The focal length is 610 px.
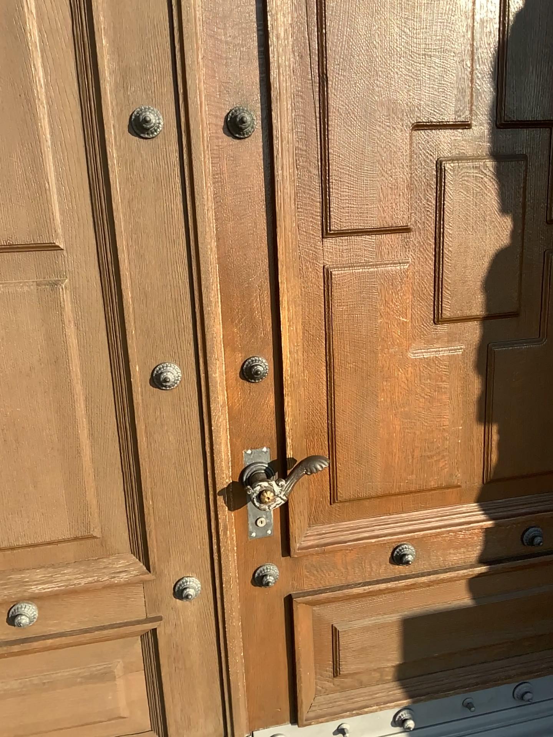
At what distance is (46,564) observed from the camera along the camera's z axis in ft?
4.56

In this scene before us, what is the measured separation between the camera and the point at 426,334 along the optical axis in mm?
1458

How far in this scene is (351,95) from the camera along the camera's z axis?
4.24 feet

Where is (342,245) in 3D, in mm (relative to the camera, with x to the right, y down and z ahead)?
(151, -259, 1369)

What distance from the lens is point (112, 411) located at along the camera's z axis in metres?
1.35

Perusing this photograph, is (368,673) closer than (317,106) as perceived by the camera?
No

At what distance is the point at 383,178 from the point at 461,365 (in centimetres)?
49

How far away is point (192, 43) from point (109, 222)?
0.38m

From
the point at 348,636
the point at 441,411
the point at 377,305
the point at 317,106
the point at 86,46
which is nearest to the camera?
the point at 86,46

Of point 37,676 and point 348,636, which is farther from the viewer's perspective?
point 348,636

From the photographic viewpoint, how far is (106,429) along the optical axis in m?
1.36

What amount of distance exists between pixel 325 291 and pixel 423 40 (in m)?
0.57

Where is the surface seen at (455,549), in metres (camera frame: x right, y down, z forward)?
(0.47, 0.50, 1.61)

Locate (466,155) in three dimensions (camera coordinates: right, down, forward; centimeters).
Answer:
(43, -46, 138)

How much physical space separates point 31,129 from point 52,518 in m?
0.82

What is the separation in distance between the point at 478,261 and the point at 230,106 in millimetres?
666

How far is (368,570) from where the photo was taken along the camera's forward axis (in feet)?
5.14

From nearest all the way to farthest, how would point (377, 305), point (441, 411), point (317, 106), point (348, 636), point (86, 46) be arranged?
point (86, 46)
point (317, 106)
point (377, 305)
point (441, 411)
point (348, 636)

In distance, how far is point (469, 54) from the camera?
134 cm

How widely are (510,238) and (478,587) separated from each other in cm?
93

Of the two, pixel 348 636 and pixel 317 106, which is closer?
pixel 317 106

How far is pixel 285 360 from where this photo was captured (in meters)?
1.39

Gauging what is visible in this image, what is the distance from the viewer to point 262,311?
1.36m
